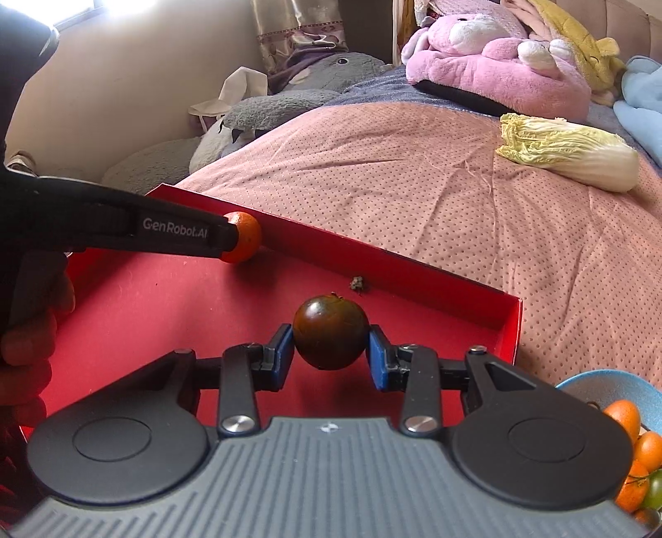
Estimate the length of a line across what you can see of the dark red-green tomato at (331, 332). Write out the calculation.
Actual span ≈ 3.3 cm
Edges: (323, 295), (339, 369)
Span in the image = √((339 − 323)² + (369 − 295)²) = 76 px
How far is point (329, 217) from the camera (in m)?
0.271
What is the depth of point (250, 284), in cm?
21.8
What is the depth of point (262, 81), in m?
1.024
